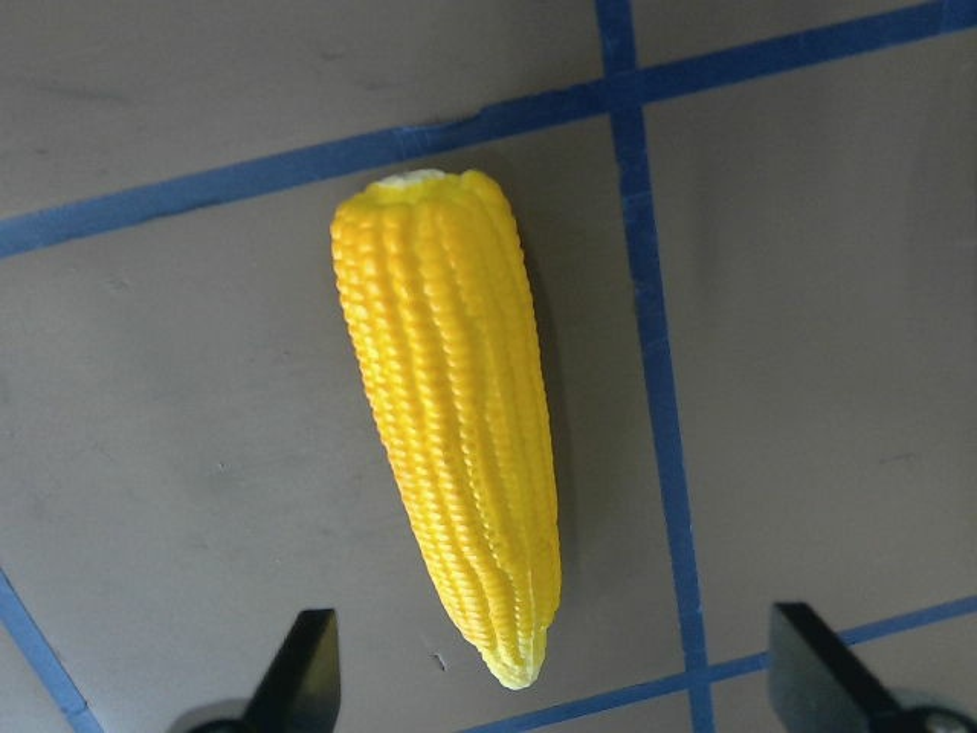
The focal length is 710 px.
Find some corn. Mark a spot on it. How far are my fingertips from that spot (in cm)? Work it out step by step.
Where the fingertips would meet: pixel (547, 622), depth: about 16.0 cm
Corn: pixel (435, 298), depth: about 17.5 cm
Ahead = object depth - fingertip depth = 17.5 - 16.0 = 1.5 cm
Right of the fingertips: about -2.7 cm
Down from the fingertips: about -7.5 cm
Distance = sqrt(ahead^2 + right^2 + down^2) = sqrt(1.5^2 + (-2.7)^2 + (-7.5)^2) = 8.1 cm
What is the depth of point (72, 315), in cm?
21.1
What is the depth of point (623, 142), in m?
0.21
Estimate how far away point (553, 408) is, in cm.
24.2
